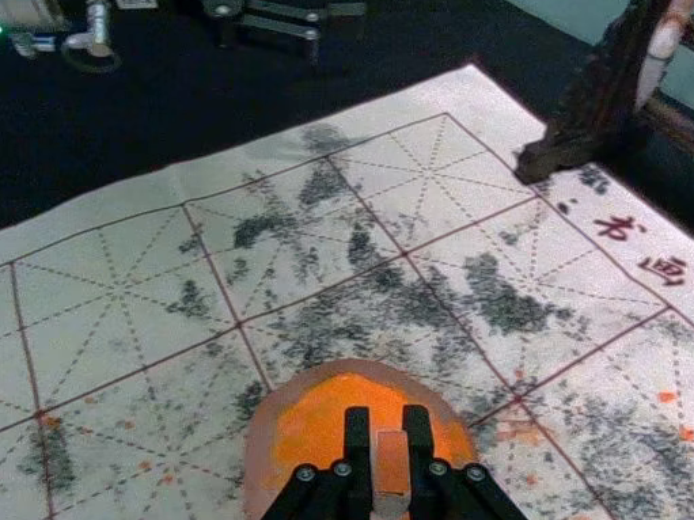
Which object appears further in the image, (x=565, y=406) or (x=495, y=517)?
(x=565, y=406)

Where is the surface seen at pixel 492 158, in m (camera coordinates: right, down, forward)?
(0.095, -0.067, 0.347)

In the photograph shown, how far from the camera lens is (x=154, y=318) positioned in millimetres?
277

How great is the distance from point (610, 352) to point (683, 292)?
0.060m

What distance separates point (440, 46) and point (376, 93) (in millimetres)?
85

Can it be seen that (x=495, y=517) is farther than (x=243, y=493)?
No

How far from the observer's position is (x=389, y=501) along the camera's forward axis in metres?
0.137

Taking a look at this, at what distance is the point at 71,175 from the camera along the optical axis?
13.66 inches

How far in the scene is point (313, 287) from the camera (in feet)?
0.941

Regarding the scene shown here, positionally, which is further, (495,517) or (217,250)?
(217,250)

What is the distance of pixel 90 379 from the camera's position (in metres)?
0.257

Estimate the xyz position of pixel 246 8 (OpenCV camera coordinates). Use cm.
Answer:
(-4.7, -11.8, 25.0)

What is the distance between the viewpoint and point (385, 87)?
40.2cm

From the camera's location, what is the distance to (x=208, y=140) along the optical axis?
367mm

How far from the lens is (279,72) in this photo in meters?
0.418

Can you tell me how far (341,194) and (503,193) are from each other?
0.099 m

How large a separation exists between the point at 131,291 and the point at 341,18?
17.7 cm

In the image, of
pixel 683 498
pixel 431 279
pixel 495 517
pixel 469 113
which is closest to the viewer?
pixel 495 517

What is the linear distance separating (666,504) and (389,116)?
0.281 m

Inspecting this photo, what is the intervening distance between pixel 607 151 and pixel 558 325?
14.0 centimetres

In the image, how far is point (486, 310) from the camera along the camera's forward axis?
27.2 centimetres

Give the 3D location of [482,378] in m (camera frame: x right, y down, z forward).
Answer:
(0.063, 0.055, 0.249)

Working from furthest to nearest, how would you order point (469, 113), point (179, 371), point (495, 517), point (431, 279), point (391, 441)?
point (469, 113) → point (431, 279) → point (179, 371) → point (391, 441) → point (495, 517)
